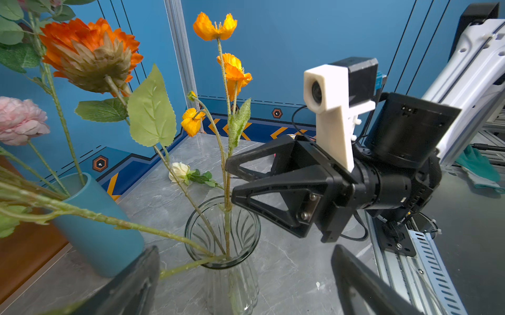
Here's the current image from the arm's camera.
[request] A vertical line starts at the photo's centre and slides sideways. To reach a side edge without ever crossing the blue cylindrical vase, which way should it slide, left or right?
[reply] right
[request] Want the blue cylindrical vase closer to the image centre? Push it from which side, right or left?
[reply] left
